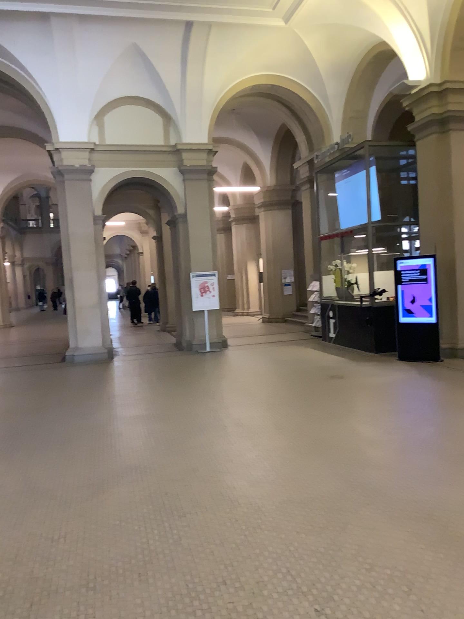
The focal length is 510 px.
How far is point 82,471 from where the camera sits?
14.4ft

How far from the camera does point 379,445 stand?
15.0ft

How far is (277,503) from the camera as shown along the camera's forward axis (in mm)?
3580

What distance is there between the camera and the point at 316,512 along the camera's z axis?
3.40 metres

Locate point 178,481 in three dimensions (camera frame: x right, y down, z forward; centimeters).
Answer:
(-41, 142, 407)

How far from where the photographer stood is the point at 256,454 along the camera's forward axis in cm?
456

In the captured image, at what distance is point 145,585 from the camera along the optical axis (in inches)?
107

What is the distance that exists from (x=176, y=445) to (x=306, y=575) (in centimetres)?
241

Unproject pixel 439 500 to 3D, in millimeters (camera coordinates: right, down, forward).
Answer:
(1419, 1343, 3477)

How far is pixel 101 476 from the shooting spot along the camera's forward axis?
4258 mm

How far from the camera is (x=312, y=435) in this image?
16.2 feet

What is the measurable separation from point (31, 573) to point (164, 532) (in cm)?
80

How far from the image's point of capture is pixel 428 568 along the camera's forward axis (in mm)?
2697

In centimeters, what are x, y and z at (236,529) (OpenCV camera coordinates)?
(4, 143, 324)
